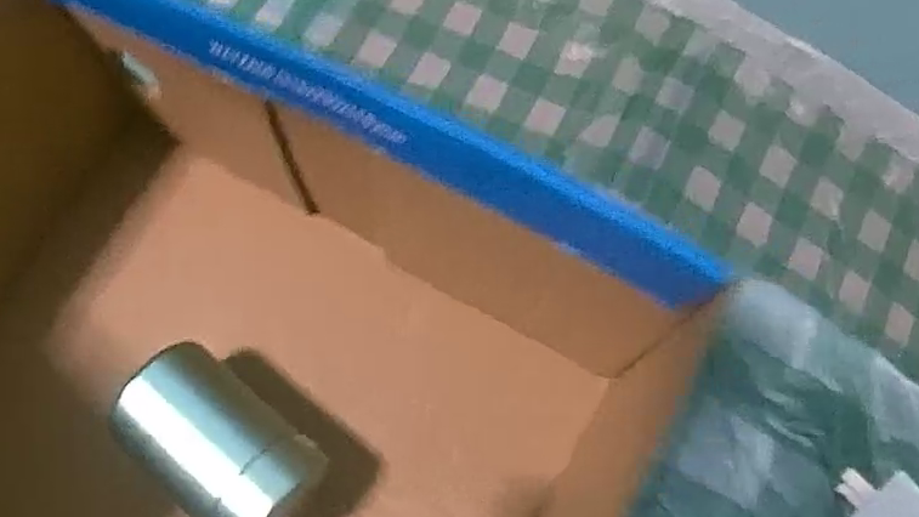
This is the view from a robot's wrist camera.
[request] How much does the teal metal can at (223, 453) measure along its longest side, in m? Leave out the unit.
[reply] 0.065
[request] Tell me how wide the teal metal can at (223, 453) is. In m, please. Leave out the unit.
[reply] 0.040
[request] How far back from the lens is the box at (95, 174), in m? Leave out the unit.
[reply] 0.284
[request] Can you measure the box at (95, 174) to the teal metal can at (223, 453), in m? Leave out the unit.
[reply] 0.145
